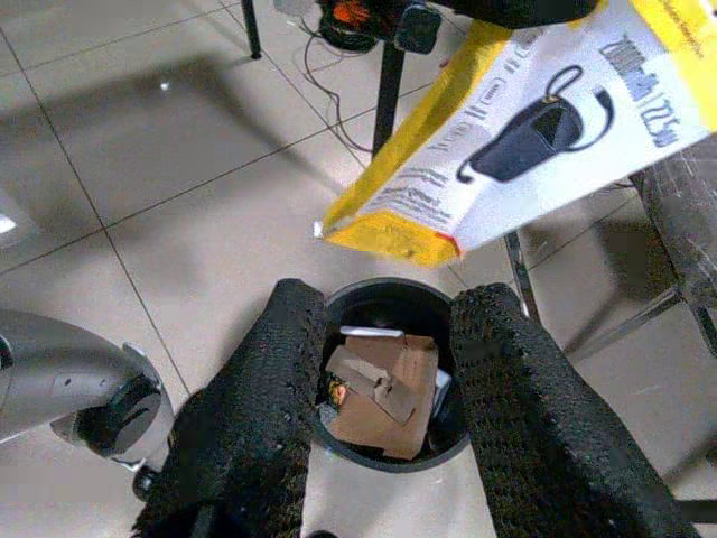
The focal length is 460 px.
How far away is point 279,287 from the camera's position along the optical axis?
0.10 metres

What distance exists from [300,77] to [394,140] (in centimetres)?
105.8

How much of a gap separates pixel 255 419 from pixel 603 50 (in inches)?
7.45

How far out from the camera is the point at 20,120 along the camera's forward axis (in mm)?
1056

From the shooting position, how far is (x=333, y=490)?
0.74 m

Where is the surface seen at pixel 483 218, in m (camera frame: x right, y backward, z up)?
(0.070, -0.258, 0.026)

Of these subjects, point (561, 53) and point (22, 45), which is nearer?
point (561, 53)

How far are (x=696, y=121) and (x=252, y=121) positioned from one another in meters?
1.04

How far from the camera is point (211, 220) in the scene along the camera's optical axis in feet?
3.16

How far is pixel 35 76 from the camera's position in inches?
44.23

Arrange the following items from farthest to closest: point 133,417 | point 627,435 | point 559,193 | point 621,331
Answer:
point 621,331 → point 133,417 → point 559,193 → point 627,435

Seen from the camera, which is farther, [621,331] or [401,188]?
[621,331]

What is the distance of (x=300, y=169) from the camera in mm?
1040

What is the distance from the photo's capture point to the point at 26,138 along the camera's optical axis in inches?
40.67

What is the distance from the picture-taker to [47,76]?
112.6 centimetres

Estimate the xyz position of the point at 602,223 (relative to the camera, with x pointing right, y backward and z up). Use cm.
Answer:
(55.1, -103.0, 9.3)

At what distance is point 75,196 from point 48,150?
151 mm

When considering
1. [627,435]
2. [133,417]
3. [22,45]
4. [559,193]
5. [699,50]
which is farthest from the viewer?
[22,45]

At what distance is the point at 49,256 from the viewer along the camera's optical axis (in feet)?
2.98

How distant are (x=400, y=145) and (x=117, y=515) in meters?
0.76

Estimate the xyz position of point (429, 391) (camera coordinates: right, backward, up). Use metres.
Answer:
(0.105, -0.679, -0.189)

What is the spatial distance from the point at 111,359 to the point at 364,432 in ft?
1.27

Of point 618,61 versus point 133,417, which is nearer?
point 618,61
